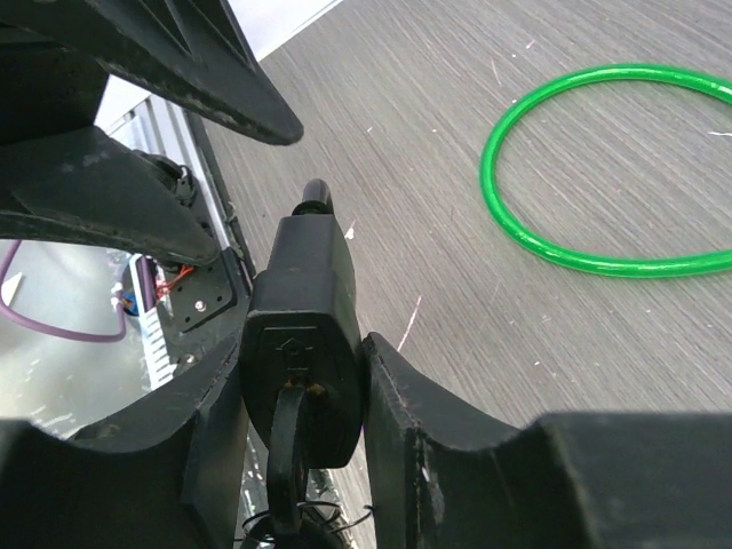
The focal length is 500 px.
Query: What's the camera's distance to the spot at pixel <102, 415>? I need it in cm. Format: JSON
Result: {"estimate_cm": 47.2}
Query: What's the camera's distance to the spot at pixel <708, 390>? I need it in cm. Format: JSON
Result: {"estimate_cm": 31.6}
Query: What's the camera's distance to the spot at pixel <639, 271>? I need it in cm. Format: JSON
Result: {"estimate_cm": 34.8}
